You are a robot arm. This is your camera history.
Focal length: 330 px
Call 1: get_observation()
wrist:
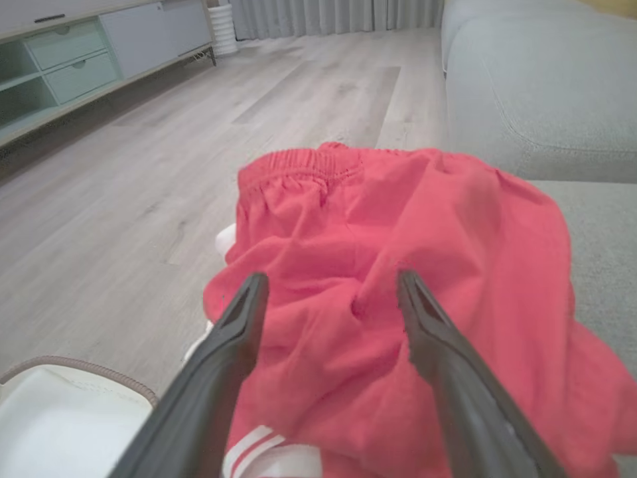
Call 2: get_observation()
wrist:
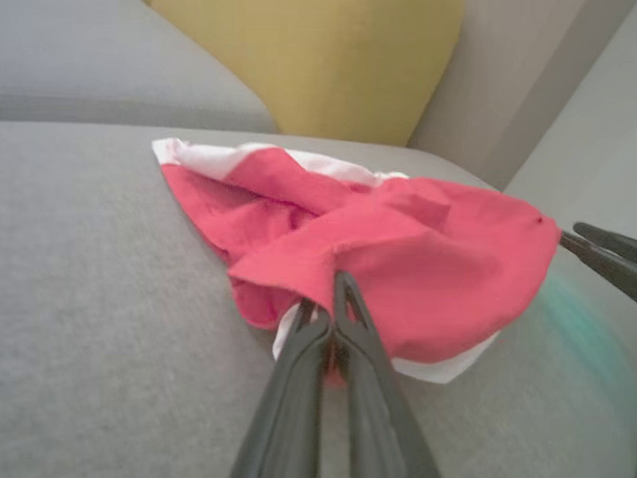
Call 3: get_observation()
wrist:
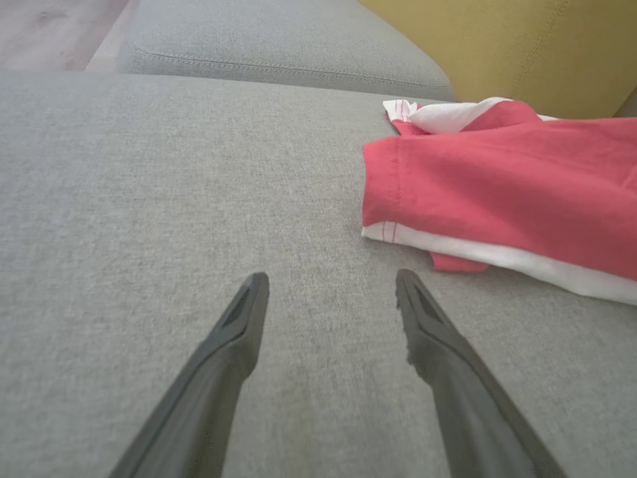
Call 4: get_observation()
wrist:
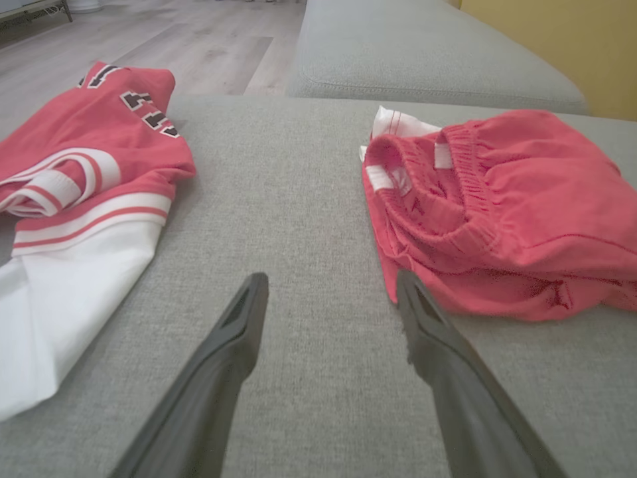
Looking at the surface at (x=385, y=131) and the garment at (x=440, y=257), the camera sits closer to the garment at (x=440, y=257).
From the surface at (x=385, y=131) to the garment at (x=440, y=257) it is 11.3 cm.
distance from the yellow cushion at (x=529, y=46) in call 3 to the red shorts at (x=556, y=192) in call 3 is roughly 51.6 cm
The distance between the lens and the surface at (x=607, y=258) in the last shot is 13.7 cm.
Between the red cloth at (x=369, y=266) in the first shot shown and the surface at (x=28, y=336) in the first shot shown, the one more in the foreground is the red cloth at (x=369, y=266) in the first shot shown.
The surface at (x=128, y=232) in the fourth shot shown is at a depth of 18.1 cm.
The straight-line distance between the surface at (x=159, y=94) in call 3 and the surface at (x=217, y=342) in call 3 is 24.1 cm.
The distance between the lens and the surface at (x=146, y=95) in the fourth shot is 26.4 cm.
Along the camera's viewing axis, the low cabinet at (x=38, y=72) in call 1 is 144.1 cm out.
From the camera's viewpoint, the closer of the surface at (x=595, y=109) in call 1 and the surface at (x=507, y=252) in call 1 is the surface at (x=507, y=252) in call 1.
